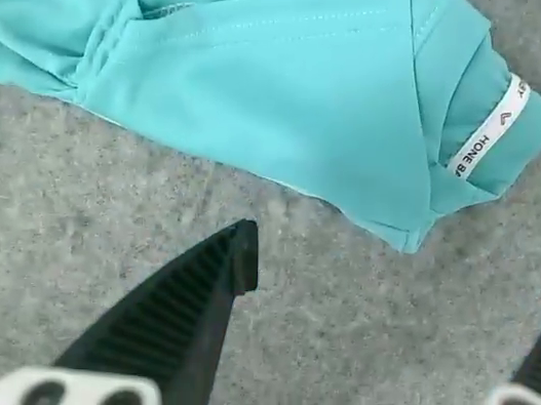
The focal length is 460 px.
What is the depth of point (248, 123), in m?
0.188
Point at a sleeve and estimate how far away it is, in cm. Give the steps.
Position in the image: (288, 87)
Edges: (99, 114), (417, 104)
Size in the image = √((417 - 99)² + (114 - 104)²) = 318 px
Physical size ≈ 12.8 cm
Distance = focal length × physical size / size in the image = 460 × 12.8 / 318 = 18.5 cm
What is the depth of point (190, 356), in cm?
8.6
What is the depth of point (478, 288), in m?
0.238
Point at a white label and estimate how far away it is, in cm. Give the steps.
Position in the image: (488, 128)
Edges: (457, 176), (523, 82)
Size in the image = √((523 - 457)² + (176 - 82)²) = 115 px
Physical size ≈ 4.7 cm
Distance = focal length × physical size / size in the image = 460 × 4.7 / 115 = 18.8 cm
